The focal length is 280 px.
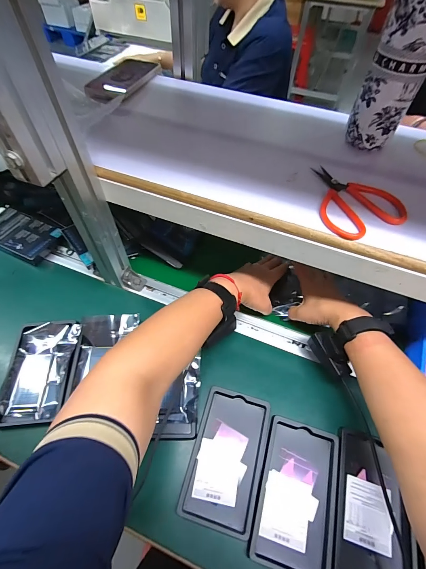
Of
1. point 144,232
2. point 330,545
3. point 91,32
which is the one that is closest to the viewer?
point 330,545

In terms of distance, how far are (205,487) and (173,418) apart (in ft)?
0.31

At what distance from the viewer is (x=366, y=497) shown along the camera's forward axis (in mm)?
361

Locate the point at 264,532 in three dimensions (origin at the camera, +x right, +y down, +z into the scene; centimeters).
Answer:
(6.2, 30.0, 34.0)

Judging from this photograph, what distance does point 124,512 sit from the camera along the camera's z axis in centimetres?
20.9

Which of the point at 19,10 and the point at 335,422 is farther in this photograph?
the point at 335,422

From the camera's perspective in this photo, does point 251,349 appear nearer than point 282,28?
Yes

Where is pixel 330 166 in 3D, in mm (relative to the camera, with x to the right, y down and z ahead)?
(159, -161, 381)

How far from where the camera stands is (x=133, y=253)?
56.7 cm

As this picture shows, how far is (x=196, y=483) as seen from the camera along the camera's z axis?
1.208 ft

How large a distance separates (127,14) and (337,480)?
67.36 inches

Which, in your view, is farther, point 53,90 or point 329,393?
point 329,393

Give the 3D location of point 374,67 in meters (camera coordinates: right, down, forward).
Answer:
(0.198, -0.265, 0.343)

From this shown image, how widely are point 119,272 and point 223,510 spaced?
386 millimetres

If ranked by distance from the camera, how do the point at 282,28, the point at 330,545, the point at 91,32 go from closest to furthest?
1. the point at 330,545
2. the point at 282,28
3. the point at 91,32

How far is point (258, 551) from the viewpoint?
32.9cm

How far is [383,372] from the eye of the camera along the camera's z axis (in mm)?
332

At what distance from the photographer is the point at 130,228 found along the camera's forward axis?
556 mm

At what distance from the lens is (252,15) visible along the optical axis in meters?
0.73

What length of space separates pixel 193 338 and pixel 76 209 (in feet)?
0.78

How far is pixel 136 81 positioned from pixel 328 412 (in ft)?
2.07

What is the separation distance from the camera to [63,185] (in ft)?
1.16

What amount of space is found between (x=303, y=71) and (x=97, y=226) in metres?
2.65
